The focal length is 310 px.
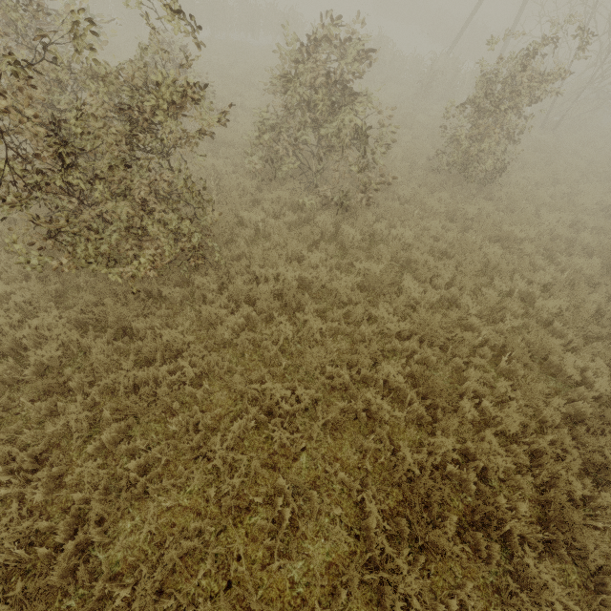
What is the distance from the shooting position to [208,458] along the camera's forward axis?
4.37 metres

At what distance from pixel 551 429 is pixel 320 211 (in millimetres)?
6360

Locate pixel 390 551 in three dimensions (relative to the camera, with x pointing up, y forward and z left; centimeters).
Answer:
(-284, 353, -99)

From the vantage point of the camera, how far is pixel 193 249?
5.26 m

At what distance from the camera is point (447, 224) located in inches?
343

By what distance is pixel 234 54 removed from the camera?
50.1 ft

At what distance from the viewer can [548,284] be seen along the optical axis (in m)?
7.69

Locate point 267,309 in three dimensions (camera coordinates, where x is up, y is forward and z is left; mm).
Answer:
(-82, 5863, 724)

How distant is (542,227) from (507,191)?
2124mm

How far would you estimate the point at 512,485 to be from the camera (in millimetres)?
4648

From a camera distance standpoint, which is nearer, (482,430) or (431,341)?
(482,430)

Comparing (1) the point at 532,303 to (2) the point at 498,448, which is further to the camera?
(1) the point at 532,303

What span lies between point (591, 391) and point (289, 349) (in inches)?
217

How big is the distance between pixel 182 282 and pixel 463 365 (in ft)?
19.0

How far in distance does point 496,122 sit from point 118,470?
1141 cm

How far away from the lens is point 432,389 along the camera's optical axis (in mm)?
5125

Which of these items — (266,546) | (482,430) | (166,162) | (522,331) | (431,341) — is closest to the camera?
(266,546)

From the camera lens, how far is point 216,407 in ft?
15.9

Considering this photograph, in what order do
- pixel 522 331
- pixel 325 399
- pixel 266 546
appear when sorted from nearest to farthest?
pixel 266 546
pixel 325 399
pixel 522 331

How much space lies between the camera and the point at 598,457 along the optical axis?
4711 mm

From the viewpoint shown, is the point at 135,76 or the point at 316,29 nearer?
the point at 135,76

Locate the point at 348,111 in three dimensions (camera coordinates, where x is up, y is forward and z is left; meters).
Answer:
(4.15, 6.52, -0.93)

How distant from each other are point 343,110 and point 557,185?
9465mm
